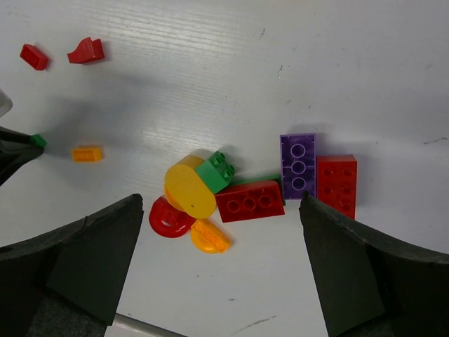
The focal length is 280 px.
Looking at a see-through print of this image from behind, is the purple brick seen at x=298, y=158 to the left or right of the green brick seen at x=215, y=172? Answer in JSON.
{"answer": "left"}
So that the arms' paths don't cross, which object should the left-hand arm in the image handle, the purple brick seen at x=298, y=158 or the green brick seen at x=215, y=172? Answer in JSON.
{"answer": "the green brick"}
